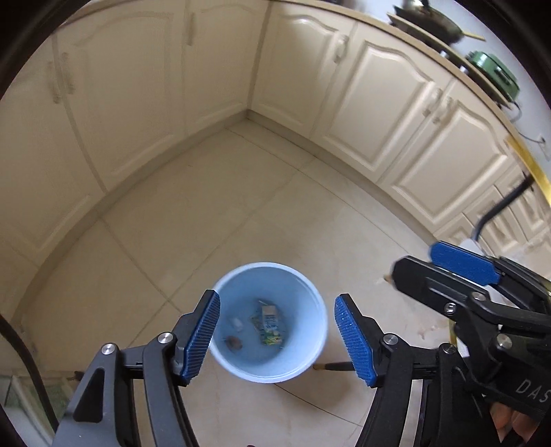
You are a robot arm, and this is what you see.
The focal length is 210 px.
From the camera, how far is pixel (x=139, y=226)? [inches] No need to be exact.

27

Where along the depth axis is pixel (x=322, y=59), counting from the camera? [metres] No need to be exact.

0.64

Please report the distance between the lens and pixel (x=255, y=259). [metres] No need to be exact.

0.71

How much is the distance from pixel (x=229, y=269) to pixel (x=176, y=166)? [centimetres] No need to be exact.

54

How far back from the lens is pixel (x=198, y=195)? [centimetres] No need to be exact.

79

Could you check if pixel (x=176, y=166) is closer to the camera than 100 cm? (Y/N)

Y

